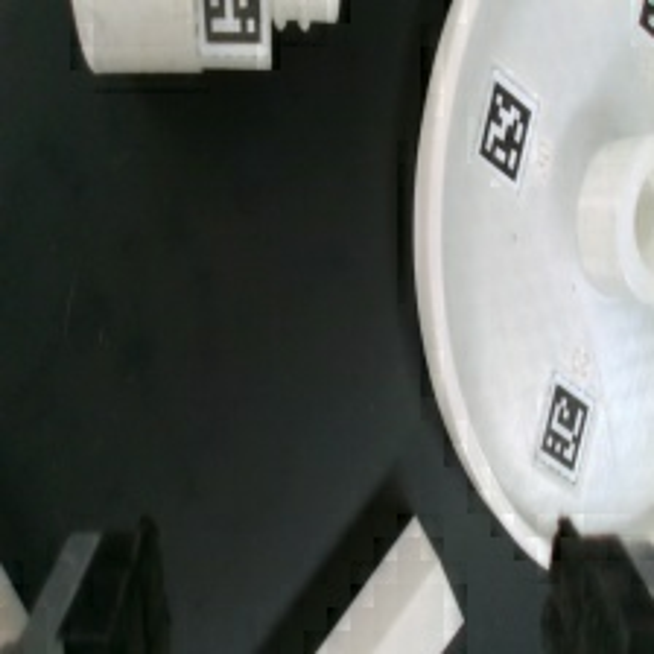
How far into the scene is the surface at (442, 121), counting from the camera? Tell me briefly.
The surface at (442, 121) appears at a camera distance of 19.9 centimeters.
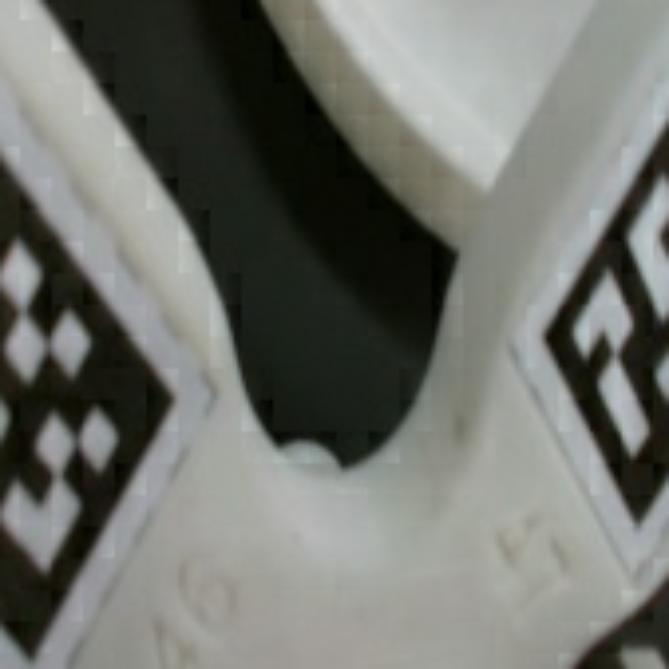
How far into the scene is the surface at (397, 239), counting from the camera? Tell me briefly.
The surface at (397, 239) appears at a camera distance of 12.1 centimeters.
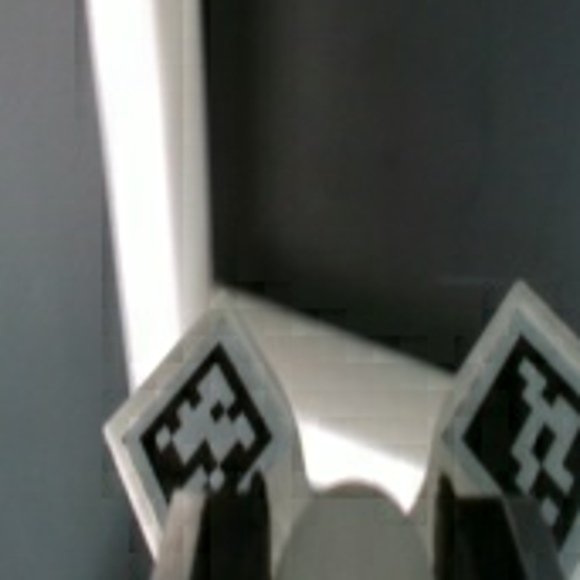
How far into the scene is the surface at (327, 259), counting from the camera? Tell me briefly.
The surface at (327, 259) appears at a camera distance of 20.3 centimeters.
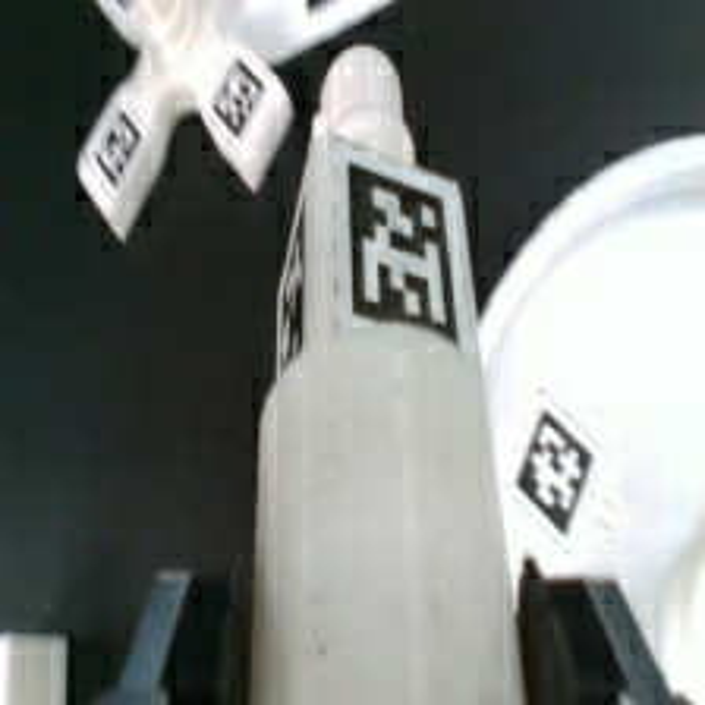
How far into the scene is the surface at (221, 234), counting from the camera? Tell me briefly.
The surface at (221, 234) appears at a camera distance of 23.5 centimeters.
